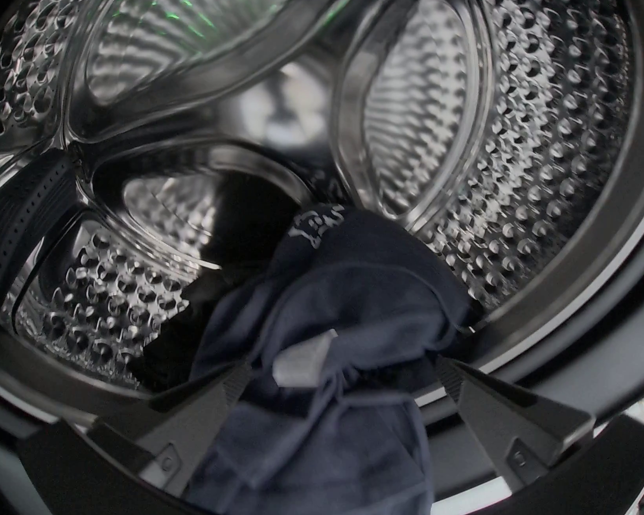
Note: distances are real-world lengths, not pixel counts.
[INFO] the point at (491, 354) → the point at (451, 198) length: 23 cm.
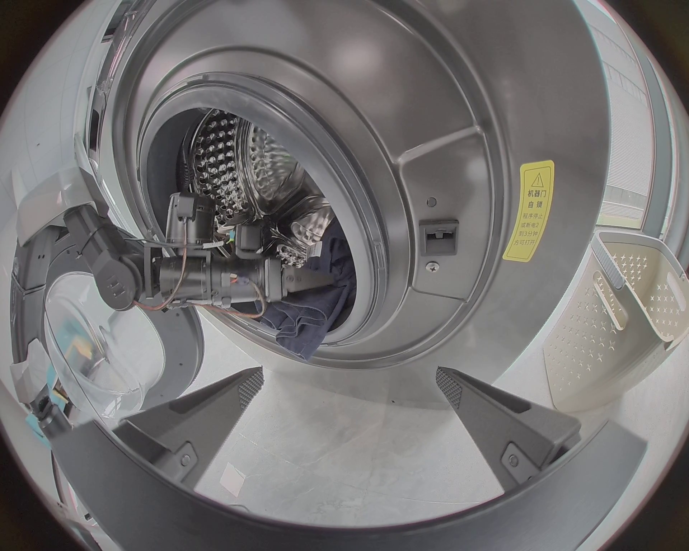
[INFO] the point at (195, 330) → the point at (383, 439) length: 48 cm.
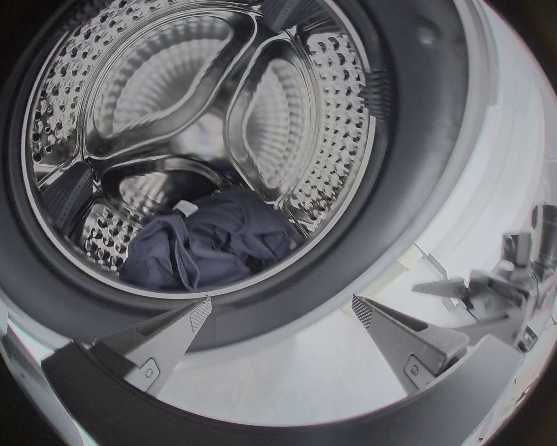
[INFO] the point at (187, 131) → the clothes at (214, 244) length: 19 cm.
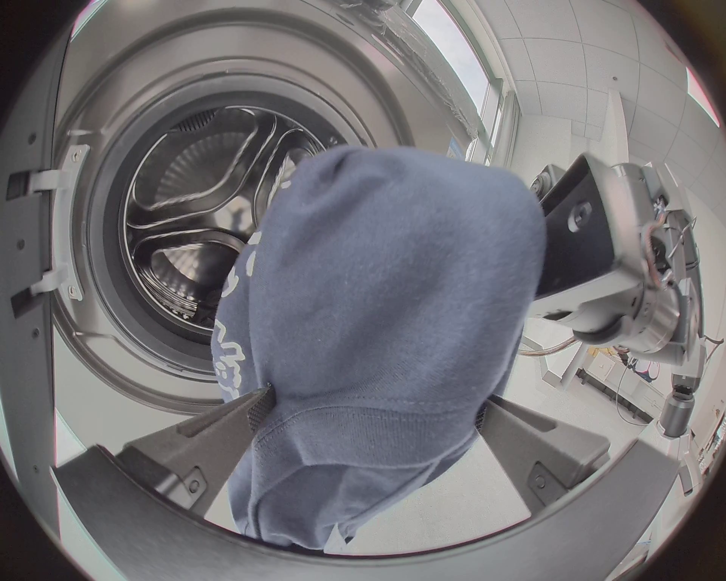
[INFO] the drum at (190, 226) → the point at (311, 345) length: 44 cm.
